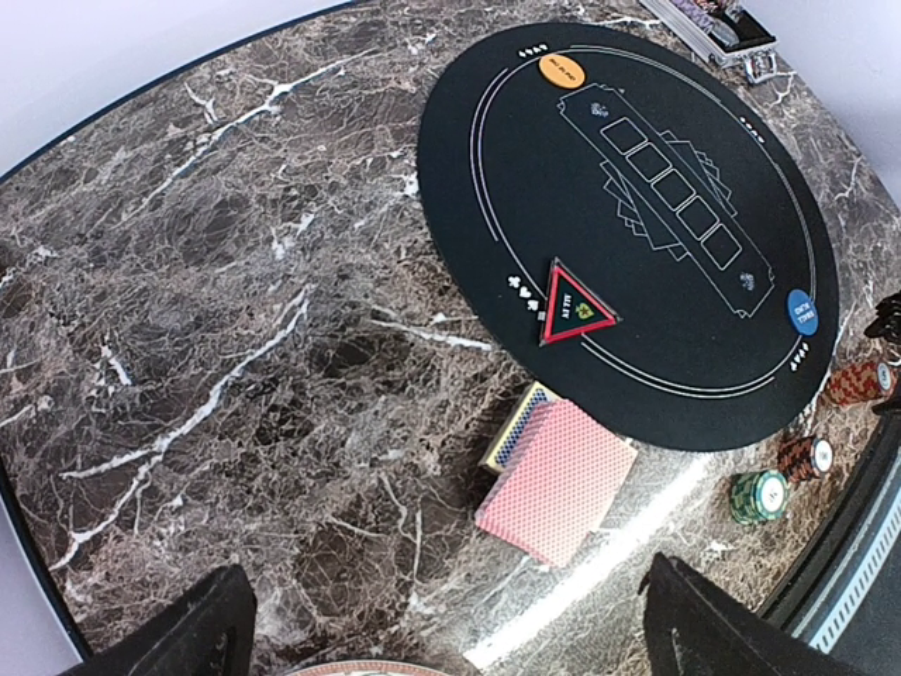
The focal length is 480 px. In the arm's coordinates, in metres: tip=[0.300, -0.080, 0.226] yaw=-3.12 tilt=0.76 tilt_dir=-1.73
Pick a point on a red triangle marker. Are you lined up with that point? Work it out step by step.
Red triangle marker: pixel (577, 313)
Spot straight below the gripper: (393, 530)
Gap right in the image ≈ 0.134 m
Gap up in the image ≈ 0.149 m
Image right, in the arm's axes = (cos(yaw), sin(yaw)) = (cos(-3.12), sin(-3.12)) = (-1.000, -0.022)
Image up, in the arm's axes = (-sin(yaw), cos(yaw)) = (0.022, -1.000)
Move = gap right × image right + gap up × image up = 0.134 × (-1.000, -0.022) + 0.149 × (0.022, -1.000) = (-0.131, -0.152) m
Goal = tip + move = (0.300, -0.080) + (-0.131, -0.152) = (0.169, -0.232) m
Distance to move = √((-0.131)² + (-0.152)²) = 0.201 m
Lined up (within 0.02 m)? 0.201 ≥ 0.02, so no
